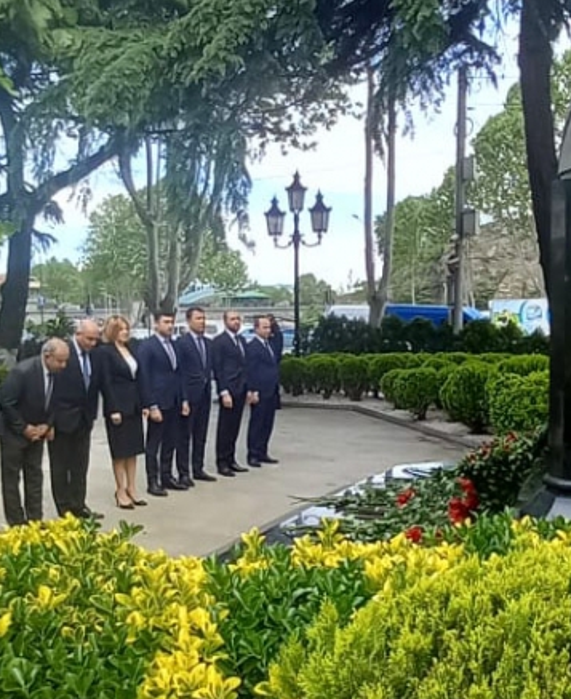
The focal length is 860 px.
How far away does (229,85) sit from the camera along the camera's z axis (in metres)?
10.9

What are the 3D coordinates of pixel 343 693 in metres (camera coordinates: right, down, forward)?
(0.11, 0.62, 1.59)

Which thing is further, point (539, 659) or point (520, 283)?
point (520, 283)

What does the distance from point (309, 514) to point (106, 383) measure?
2208 millimetres

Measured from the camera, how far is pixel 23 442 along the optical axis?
695 cm

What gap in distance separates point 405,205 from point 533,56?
152ft

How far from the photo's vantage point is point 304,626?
2.08 m

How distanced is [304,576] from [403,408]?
40.0ft

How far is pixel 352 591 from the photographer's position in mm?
2219

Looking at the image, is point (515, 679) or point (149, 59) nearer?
point (515, 679)

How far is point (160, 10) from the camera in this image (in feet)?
42.7

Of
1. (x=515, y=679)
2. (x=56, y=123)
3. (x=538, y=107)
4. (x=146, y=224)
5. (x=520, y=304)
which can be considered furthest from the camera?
(x=520, y=304)

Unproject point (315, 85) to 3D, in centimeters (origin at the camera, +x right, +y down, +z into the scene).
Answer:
(44, -385, 1234)

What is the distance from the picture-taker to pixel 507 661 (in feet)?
4.77

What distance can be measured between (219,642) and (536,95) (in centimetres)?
1003

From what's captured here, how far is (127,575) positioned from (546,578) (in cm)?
138

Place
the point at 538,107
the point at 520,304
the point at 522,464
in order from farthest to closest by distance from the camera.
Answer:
the point at 520,304
the point at 538,107
the point at 522,464

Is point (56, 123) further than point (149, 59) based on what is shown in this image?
Yes

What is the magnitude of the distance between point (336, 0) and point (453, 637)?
11119mm

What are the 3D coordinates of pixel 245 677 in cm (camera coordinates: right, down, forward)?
(-9, 78, 208)

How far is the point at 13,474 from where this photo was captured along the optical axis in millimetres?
6985

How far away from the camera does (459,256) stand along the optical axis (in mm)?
18600

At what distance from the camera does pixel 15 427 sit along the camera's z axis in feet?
22.6
